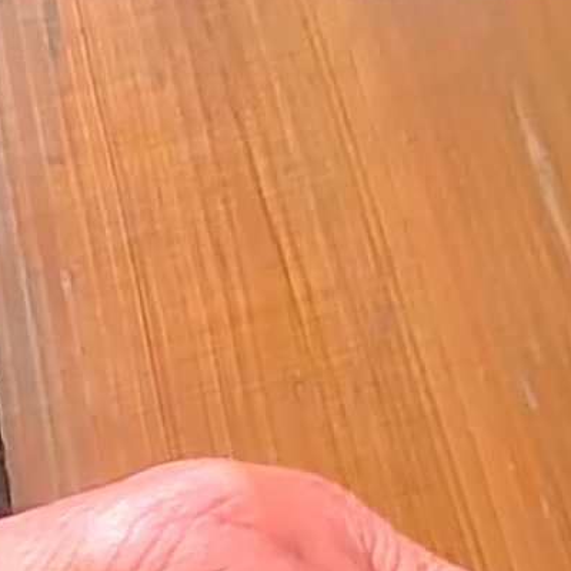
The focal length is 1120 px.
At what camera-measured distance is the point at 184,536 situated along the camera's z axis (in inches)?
4.09

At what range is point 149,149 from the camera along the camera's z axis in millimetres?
288

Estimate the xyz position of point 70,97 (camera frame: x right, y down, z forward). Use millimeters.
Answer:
(-55, -48, 295)

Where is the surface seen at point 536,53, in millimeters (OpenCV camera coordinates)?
(66, -61, 303)

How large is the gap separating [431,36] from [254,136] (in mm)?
57

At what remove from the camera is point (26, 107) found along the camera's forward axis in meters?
0.295

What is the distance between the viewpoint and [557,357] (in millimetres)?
260

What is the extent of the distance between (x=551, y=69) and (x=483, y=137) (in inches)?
1.16

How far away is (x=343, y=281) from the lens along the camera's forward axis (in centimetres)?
27.0

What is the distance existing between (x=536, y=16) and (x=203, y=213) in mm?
107

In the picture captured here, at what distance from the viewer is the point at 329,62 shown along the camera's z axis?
300 millimetres

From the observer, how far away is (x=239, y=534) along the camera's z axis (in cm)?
10.5

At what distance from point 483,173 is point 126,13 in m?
0.104

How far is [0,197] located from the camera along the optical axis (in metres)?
0.284

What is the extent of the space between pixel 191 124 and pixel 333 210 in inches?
1.71

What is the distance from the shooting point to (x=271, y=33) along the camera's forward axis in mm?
302

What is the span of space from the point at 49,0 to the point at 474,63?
0.115m

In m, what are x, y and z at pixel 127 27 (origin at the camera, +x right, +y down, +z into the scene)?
(-0.041, -0.067, 0.303)
